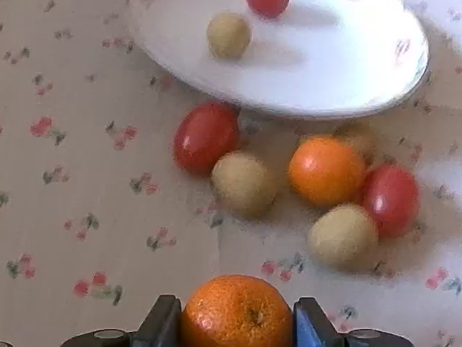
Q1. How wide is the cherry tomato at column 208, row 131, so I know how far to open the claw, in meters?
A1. 0.025 m

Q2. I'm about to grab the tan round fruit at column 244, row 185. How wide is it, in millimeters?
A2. 31 mm

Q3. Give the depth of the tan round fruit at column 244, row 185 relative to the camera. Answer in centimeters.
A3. 23.2 cm

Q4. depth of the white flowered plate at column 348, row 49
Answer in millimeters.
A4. 333 mm

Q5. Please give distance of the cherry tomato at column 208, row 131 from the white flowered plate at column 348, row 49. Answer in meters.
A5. 0.138 m

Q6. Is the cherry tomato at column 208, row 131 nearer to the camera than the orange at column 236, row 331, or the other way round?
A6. the orange

